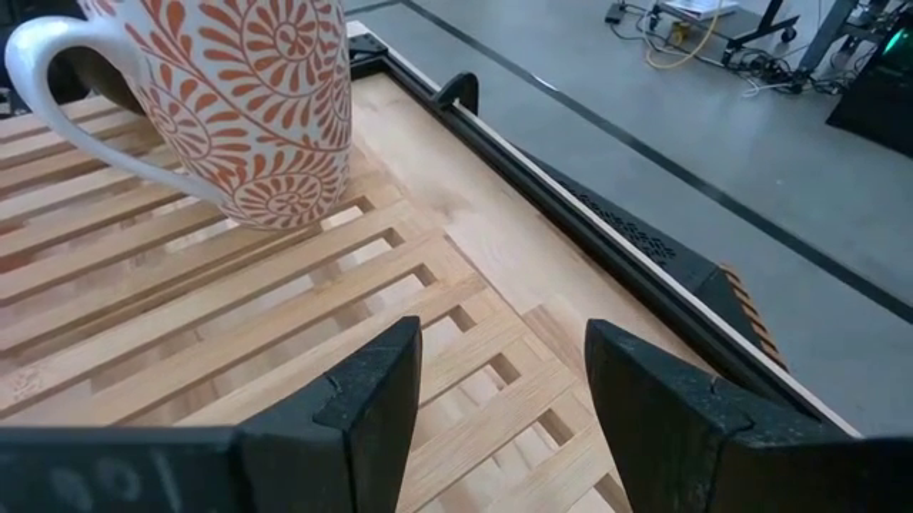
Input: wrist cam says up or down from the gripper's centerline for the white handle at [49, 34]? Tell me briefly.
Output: Move the hand up.
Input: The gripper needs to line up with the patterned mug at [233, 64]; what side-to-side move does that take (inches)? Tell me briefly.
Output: About 3 inches to the left, I think.
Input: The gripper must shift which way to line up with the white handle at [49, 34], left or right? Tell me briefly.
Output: Going by the photo, left.
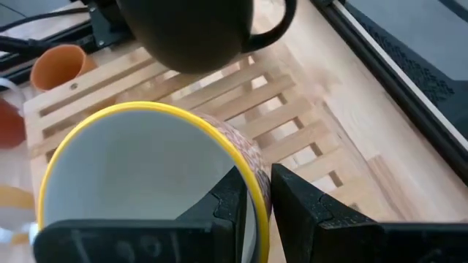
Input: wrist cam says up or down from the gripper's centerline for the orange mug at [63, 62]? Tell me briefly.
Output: Move the hand up.
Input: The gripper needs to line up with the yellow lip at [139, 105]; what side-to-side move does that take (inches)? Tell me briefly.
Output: About 2 inches to the left, I think.
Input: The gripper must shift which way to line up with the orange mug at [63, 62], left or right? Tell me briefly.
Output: Going by the photo, left.
